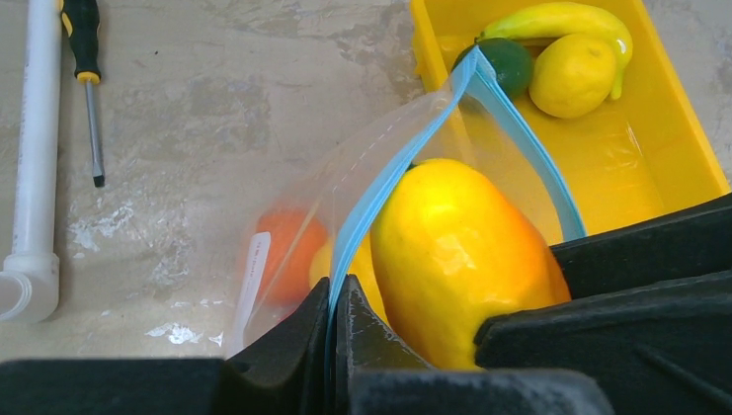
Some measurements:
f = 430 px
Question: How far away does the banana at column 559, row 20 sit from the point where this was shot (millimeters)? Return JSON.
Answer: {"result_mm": 409}

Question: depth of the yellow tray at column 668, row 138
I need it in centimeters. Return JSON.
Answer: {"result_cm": 41.9}

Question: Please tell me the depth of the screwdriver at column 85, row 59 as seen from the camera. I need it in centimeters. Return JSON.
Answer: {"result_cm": 37.2}

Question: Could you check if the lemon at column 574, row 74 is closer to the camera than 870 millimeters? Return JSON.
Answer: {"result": true}

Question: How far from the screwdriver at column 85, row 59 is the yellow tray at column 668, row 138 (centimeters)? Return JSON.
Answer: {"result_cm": 55.4}

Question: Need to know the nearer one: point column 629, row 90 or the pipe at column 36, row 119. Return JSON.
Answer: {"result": "pipe at column 36, row 119"}

